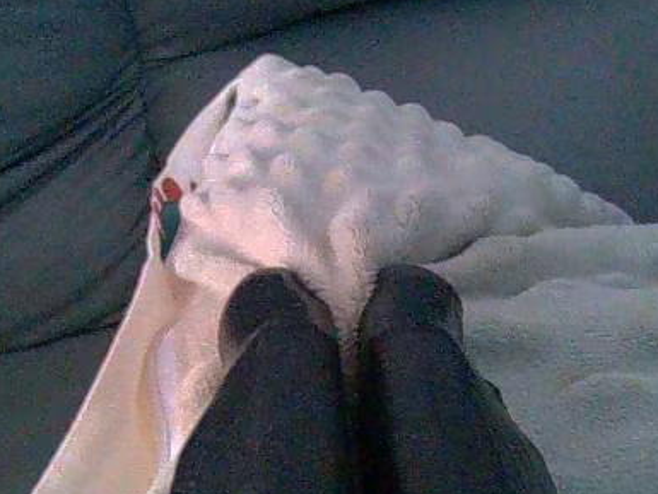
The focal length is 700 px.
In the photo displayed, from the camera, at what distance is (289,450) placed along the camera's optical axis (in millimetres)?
61

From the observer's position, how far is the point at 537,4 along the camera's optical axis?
1.912 feet

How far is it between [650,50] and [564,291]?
0.54 metres

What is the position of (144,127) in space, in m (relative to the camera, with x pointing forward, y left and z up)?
(0.616, 0.166, 0.108)

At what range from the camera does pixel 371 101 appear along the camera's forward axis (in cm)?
18.6

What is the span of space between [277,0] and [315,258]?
1.685 feet

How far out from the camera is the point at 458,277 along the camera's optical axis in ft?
0.40

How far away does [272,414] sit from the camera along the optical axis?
6.4 centimetres

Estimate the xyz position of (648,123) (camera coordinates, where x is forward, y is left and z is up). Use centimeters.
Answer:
(59.2, -26.6, 10.3)

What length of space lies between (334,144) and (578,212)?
0.06m

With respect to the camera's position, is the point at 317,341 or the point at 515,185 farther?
the point at 515,185

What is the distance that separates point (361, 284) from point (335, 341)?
0.060 ft

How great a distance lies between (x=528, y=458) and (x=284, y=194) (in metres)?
0.07

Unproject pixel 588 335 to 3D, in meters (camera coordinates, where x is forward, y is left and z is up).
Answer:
(0.113, -0.042, -0.014)

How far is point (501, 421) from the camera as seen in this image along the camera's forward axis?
0.07 meters

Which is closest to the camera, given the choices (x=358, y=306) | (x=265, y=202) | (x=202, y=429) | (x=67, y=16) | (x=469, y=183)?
(x=202, y=429)

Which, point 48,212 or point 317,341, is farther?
point 48,212

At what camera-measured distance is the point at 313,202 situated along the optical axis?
120 mm

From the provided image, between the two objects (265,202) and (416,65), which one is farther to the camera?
(416,65)

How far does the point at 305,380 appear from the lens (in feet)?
0.23

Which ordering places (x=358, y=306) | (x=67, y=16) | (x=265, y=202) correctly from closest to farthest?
(x=358, y=306), (x=265, y=202), (x=67, y=16)

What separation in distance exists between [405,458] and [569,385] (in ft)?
0.17

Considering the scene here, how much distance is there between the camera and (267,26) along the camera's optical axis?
589mm
